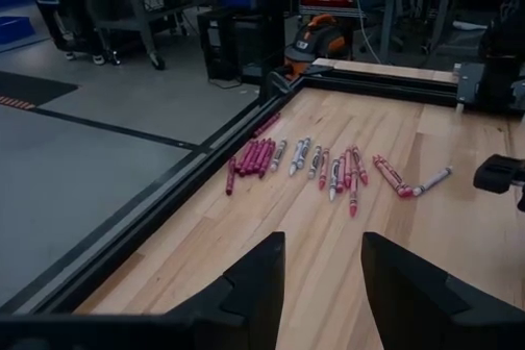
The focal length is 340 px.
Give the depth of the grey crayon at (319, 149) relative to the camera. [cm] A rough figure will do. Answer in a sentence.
The grey crayon at (319, 149) is at a depth of 51 cm.

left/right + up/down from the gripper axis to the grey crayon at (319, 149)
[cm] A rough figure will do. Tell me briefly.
The gripper should go 2 cm right and 6 cm down.

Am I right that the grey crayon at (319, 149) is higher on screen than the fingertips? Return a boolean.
True.

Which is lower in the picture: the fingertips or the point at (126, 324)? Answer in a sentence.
The point at (126, 324) is lower in the picture.

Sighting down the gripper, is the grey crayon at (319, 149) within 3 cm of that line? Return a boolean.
false

